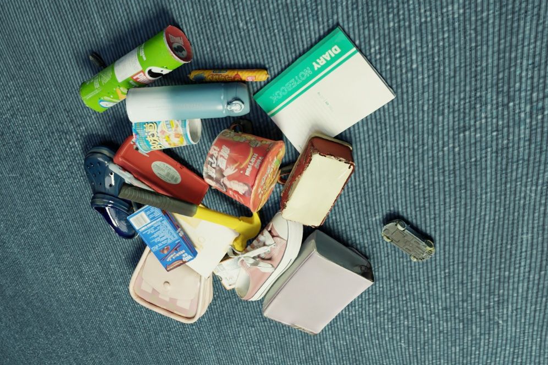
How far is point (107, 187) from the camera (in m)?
1.102
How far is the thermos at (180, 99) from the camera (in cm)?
91.4
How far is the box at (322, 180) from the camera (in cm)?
92.2
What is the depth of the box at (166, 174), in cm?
106.4
